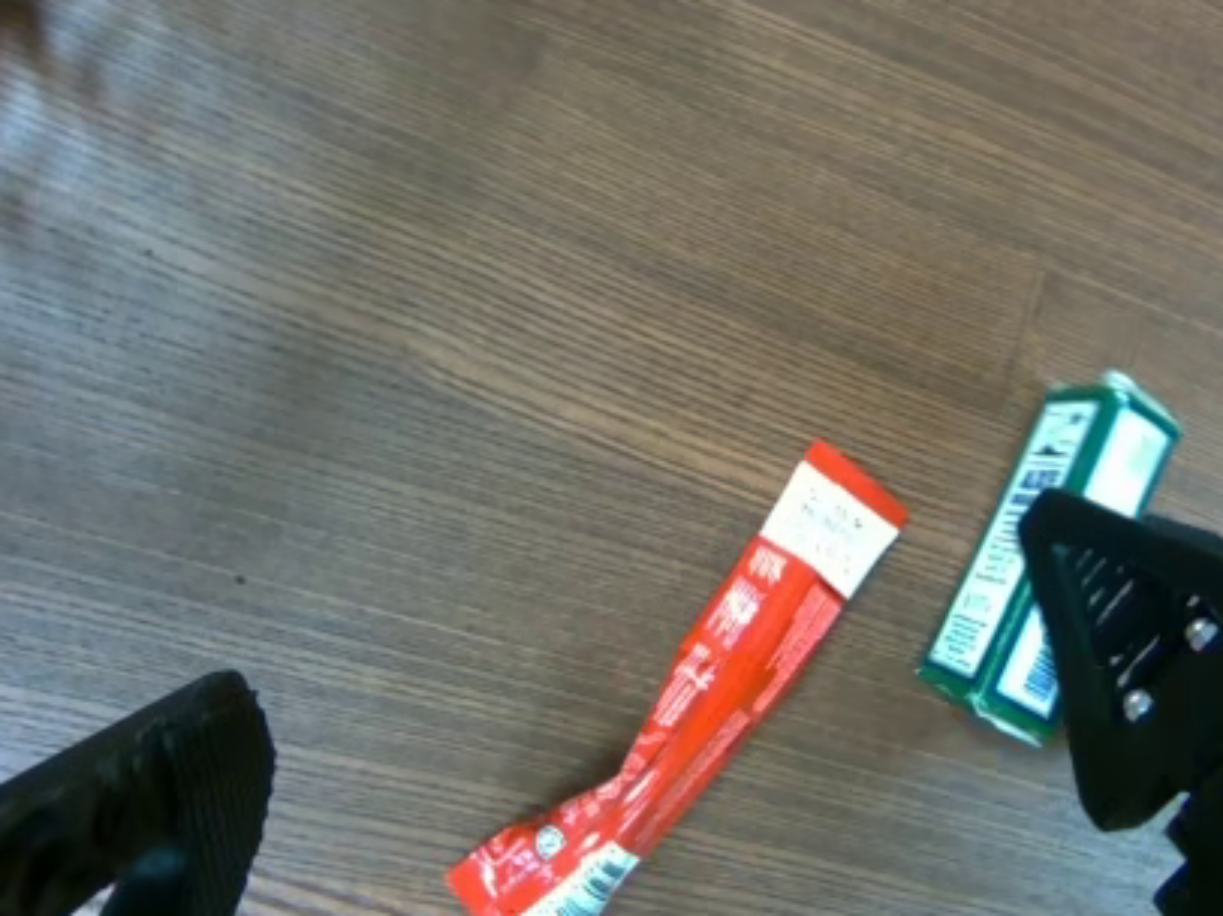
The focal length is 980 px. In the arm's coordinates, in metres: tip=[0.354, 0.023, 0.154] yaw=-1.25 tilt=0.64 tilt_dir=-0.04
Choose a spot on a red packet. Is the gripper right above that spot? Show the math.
Red packet: pixel (546, 872)
Going straight down, the gripper lands at: (586, 592)
Offset right in the image ≈ -0.008 m
Offset up in the image ≈ -0.067 m
Image right, in the arm's axes = (cos(yaw), sin(yaw)) = (cos(-1.25), sin(-1.25)) = (0.315, -0.949)
Image up, in the arm's axes = (-sin(yaw), cos(yaw)) = (0.949, 0.315)
Move = offset right × image right + offset up × image up = -0.008 × (0.315, -0.949) + (-0.067) × (0.949, 0.315) = (-0.066, -0.014) m
Goal = tip + move = (0.354, 0.023) + (-0.066, -0.014) = (0.288, 0.009) m
Distance to move = √((-0.066)² + (-0.014)²) = 0.067 m
Lined up (within 0.02 m)? 0.067 ≥ 0.02, so no
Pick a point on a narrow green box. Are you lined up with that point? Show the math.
Narrow green box: pixel (1101, 441)
Going straight down, the gripper lands at: (586, 592)
Offset right in the image ≈ 0.134 m
Offset up in the image ≈ 0.041 m
Image right, in the arm's axes = (cos(yaw), sin(yaw)) = (cos(-1.25), sin(-1.25)) = (0.315, -0.949)
Image up, in the arm's axes = (-sin(yaw), cos(yaw)) = (0.949, 0.315)
Move = offset right × image right + offset up × image up = 0.134 × (0.315, -0.949) + 0.041 × (0.949, 0.315) = (0.081, -0.114) m
Goal = tip + move = (0.354, 0.023) + (0.081, -0.114) = (0.435, -0.091) m
Distance to move = √(0.081² + (-0.114)²) = 0.140 m
Lined up (within 0.02 m)? 0.140 ≥ 0.02, so no
